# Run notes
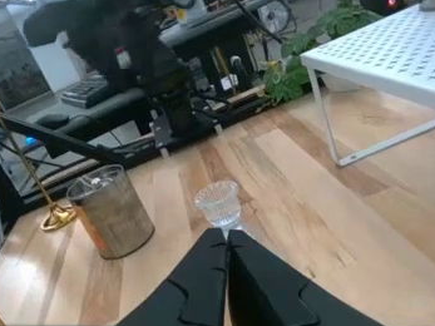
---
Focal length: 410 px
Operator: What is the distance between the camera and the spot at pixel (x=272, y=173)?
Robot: Approximately 0.543m
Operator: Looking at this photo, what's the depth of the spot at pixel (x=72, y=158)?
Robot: Approximately 0.859m
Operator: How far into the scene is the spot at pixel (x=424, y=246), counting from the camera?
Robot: Approximately 0.330m
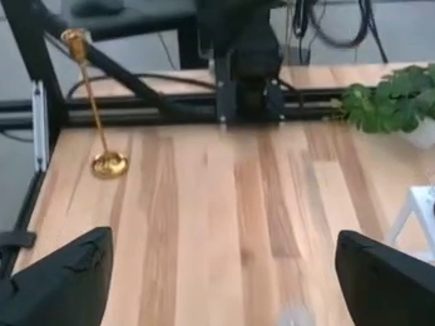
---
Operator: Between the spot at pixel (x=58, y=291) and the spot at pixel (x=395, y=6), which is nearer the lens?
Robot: The spot at pixel (x=58, y=291)
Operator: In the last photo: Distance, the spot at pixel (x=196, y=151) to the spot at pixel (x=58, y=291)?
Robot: Approximately 0.670m
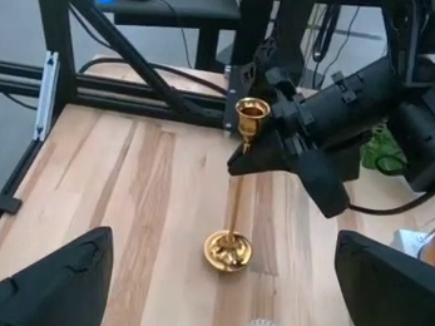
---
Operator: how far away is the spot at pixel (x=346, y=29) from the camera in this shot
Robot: Approximately 2.996m
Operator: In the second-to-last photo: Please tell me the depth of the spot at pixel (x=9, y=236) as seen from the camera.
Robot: Approximately 0.588m
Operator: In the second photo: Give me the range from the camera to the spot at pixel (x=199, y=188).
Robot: Approximately 0.670m
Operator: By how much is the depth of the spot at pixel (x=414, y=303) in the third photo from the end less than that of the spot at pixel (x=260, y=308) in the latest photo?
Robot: 0.251m
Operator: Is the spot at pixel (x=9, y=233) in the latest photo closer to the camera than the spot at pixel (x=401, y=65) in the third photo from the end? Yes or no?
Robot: No
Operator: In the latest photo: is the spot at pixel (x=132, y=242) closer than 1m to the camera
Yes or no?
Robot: Yes
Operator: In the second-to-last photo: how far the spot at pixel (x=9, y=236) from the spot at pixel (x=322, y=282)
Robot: Approximately 0.458m
